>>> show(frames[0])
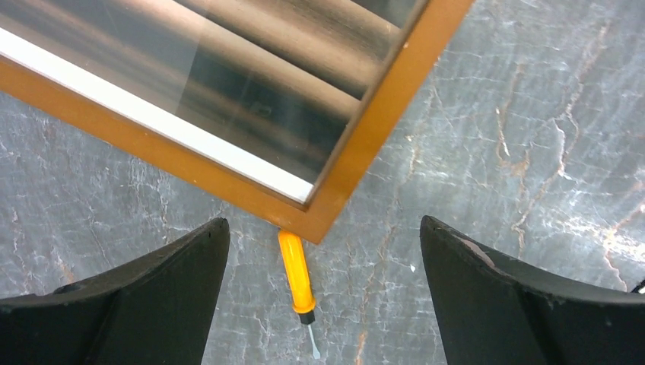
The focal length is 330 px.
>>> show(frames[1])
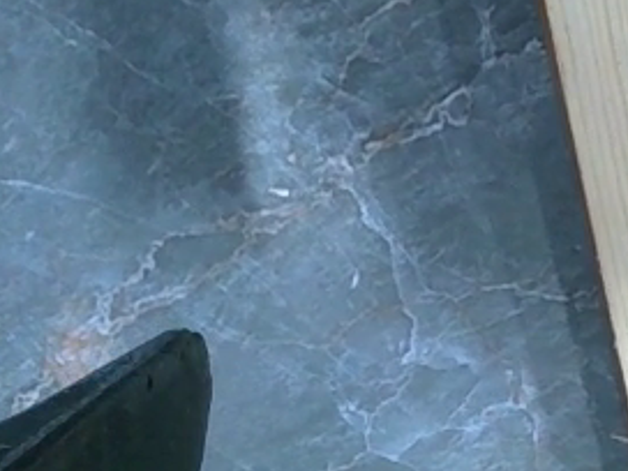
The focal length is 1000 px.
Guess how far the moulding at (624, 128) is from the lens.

15.0 cm

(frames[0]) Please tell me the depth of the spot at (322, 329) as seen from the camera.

29.2 cm

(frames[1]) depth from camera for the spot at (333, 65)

16.6 cm

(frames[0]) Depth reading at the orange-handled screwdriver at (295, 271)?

24.9 cm

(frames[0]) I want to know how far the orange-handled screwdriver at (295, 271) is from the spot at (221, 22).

17.5 cm

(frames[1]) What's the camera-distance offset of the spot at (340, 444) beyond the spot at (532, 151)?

3.4 cm

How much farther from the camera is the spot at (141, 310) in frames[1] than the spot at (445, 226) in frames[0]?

6.2 cm

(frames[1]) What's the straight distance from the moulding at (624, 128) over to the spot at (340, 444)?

9.0 cm

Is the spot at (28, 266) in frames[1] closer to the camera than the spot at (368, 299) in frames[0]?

yes

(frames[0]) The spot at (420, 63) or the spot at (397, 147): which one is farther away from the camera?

the spot at (397, 147)

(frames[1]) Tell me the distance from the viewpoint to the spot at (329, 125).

17.1 cm

